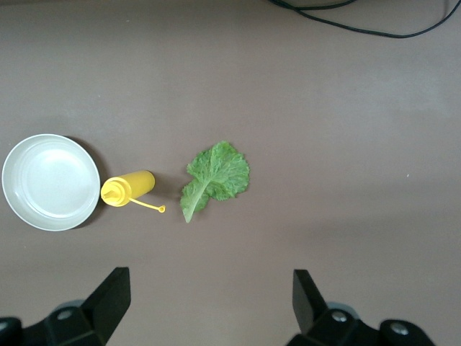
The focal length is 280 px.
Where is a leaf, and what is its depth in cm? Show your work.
Position in the image: (220, 169)
Edge pixels: (183, 193), (245, 159)
Size in the image = sqrt((245 - 183)^2 + (193 - 159)^2) = 71 px
Real size ≈ 14.3 cm
Distance from the camera = focal length * real size / size in the image = 280 * 14.3 / 71 = 56.4 cm
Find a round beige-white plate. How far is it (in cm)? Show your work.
Position in the image: (50, 176)
Edge pixels: (14, 146), (86, 218)
Size in the image = sqrt((86 - 14)^2 + (218 - 146)^2) = 102 px
Real size ≈ 19.8 cm
Distance from the camera = focal length * real size / size in the image = 280 * 19.8 / 102 = 54.4 cm
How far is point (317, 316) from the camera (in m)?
0.111
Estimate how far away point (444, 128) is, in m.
0.559
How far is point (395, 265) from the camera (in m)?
0.594
